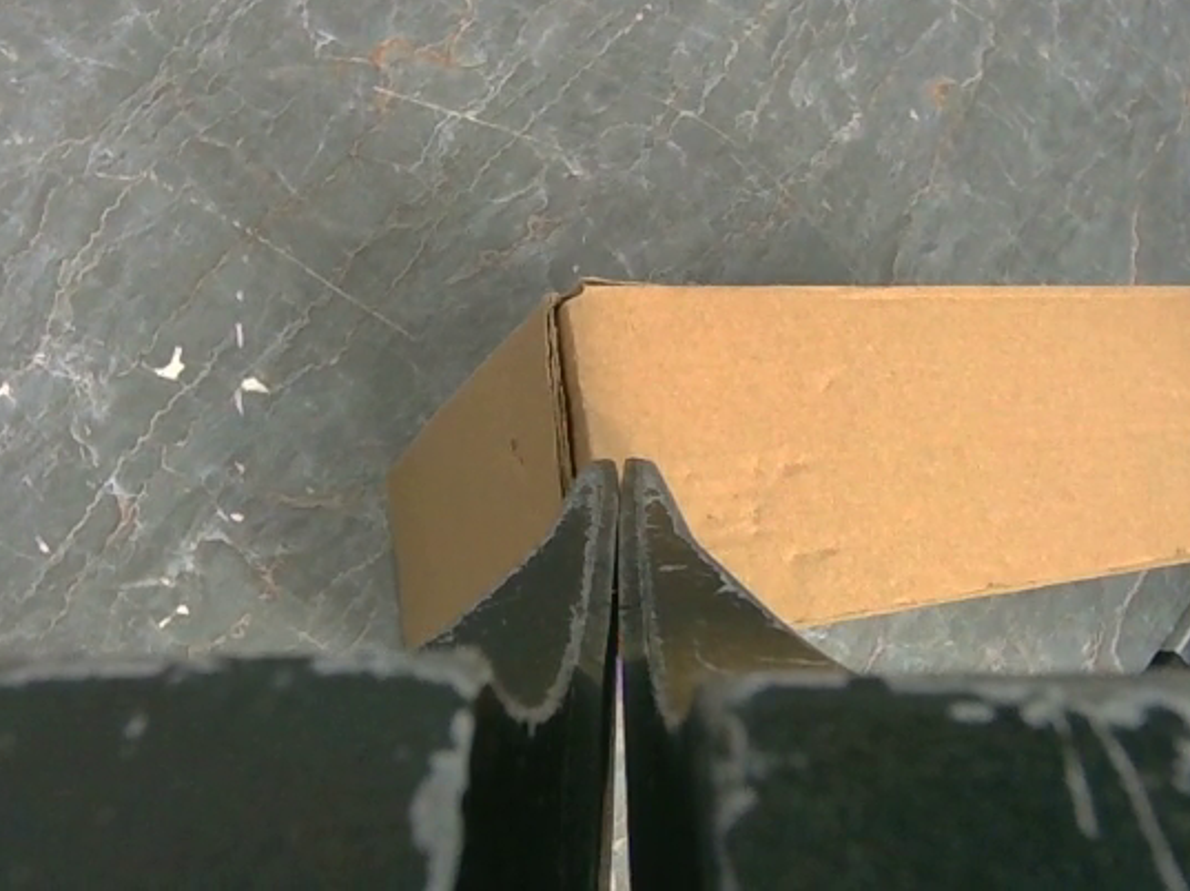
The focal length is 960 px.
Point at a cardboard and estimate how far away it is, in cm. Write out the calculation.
Location: (925, 446)
Opposite edges: (955, 288), (969, 596)
Size in the image = sqrt((969 - 955)^2 + (596 - 288)^2) = 308 px
Physical size: about 6.0 cm
Depth = focal length * physical size / size in the image = 960 * 6.0 / 308 = 18.7 cm
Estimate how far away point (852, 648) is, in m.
0.377
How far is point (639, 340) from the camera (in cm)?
16.3
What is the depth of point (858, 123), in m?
0.430
